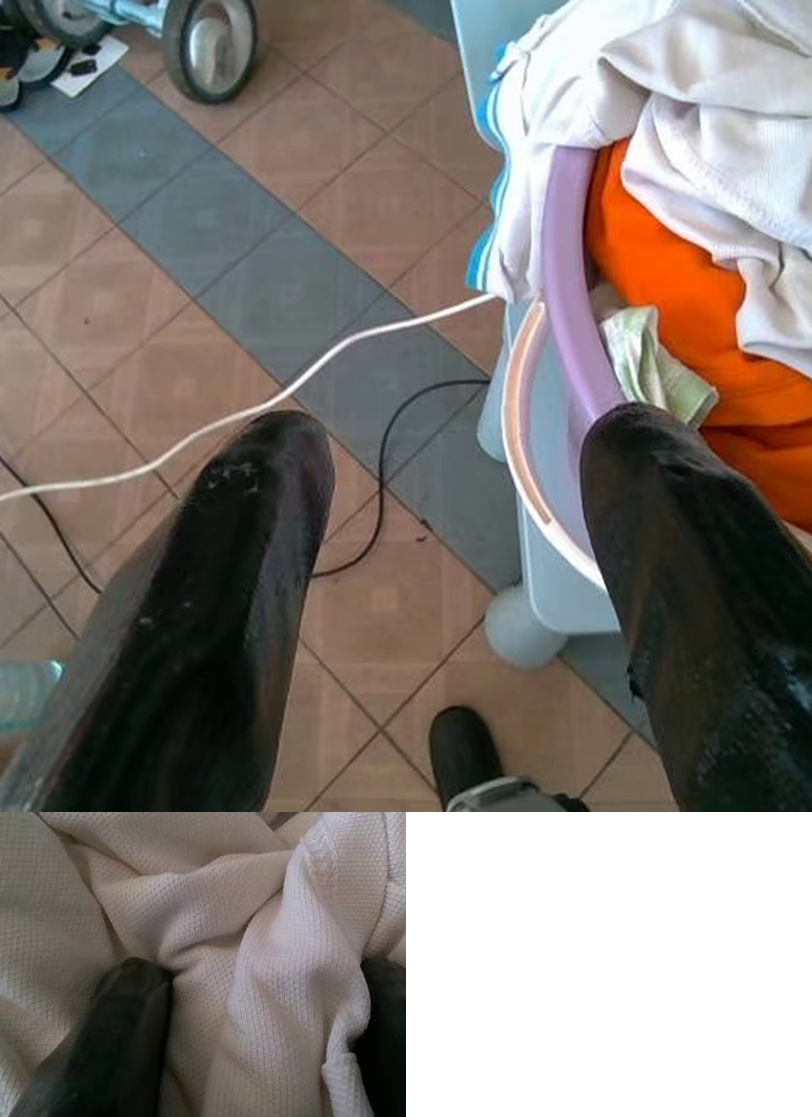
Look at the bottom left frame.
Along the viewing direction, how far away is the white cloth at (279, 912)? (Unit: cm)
It's about 8.7 cm away.
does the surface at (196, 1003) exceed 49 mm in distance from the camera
Yes
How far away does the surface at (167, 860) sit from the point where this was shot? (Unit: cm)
9.2 cm.
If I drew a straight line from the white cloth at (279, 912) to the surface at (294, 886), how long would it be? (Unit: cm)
I get 0.7 cm.
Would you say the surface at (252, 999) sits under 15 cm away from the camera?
Yes
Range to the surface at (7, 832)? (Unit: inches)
That's 3.0 in.
